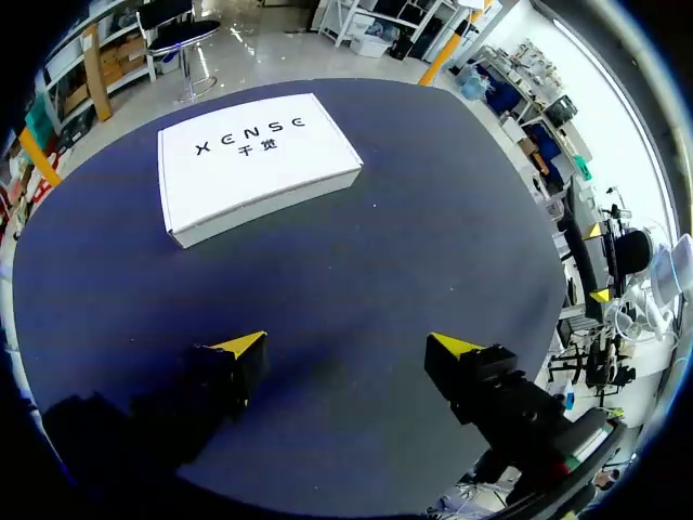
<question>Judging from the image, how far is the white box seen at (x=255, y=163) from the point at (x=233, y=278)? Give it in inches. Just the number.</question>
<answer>4.2</answer>
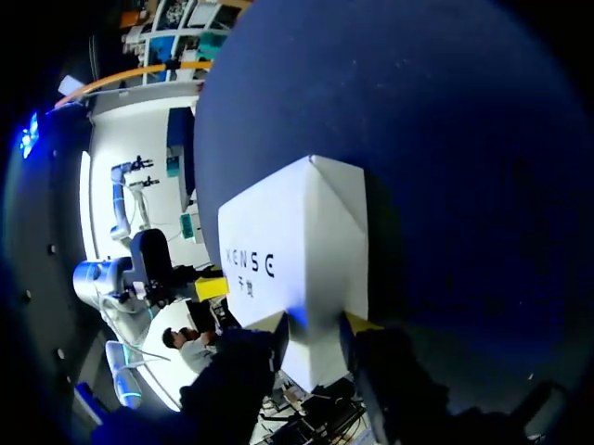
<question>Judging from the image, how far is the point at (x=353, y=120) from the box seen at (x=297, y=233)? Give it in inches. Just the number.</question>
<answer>3.3</answer>
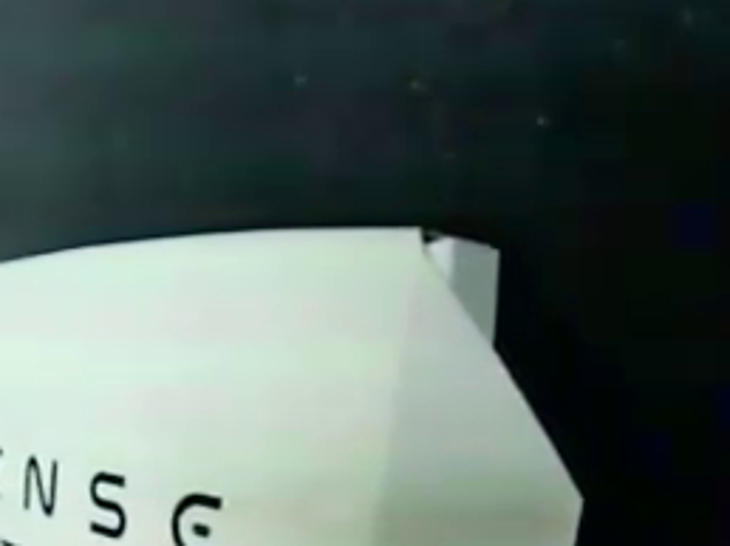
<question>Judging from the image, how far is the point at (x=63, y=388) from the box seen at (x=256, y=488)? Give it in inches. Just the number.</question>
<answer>2.6</answer>
